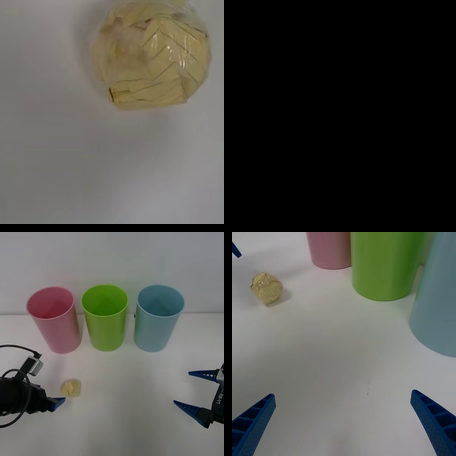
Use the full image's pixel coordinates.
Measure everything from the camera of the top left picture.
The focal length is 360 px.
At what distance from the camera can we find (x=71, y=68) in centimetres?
21.6

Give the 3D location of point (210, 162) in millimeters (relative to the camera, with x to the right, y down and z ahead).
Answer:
(61, 31, 225)

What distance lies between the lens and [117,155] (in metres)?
0.218

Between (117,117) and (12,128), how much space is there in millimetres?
62

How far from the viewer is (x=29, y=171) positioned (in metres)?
0.212

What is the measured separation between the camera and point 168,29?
6.33 inches

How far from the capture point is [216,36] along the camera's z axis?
22.6 centimetres

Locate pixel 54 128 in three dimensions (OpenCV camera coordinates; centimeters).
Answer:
(-3.4, 0.9, 21.4)

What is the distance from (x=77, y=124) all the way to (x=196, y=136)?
0.074 meters

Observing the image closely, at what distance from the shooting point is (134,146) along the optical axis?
0.219 meters

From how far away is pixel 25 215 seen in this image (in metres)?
0.212

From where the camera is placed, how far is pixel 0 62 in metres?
0.212

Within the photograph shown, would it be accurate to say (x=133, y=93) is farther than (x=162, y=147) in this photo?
No

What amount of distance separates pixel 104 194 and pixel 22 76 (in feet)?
0.278

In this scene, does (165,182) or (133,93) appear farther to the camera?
(165,182)

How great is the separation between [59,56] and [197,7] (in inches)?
3.75

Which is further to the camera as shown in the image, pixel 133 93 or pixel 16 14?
pixel 16 14
